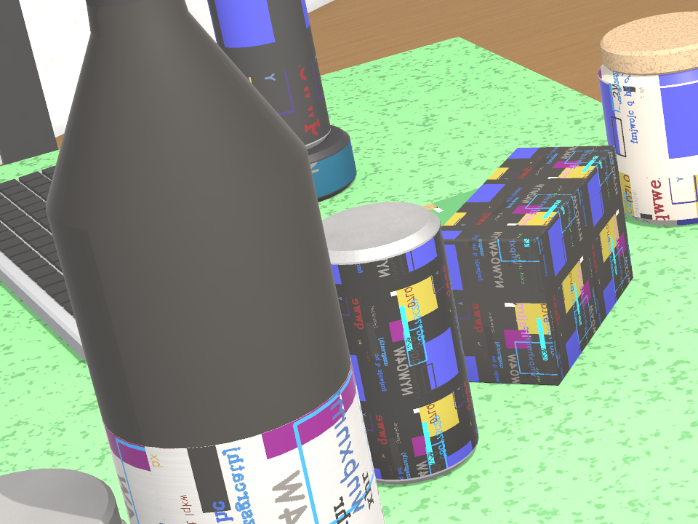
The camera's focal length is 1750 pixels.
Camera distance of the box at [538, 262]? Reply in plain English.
The camera is 87.2 cm from the box at [538, 262].
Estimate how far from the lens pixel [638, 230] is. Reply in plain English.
Roughly 106.8 cm from the viewpoint.
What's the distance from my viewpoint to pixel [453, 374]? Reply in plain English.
82.3 cm from the camera.
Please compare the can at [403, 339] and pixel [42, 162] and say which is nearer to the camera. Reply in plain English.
The can at [403, 339] is in front.
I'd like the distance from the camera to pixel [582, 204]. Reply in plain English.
About 92.7 cm from the camera.
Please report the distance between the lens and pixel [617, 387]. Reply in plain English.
88.5 cm, roughly.
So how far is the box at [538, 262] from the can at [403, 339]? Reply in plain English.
About 10.5 cm.
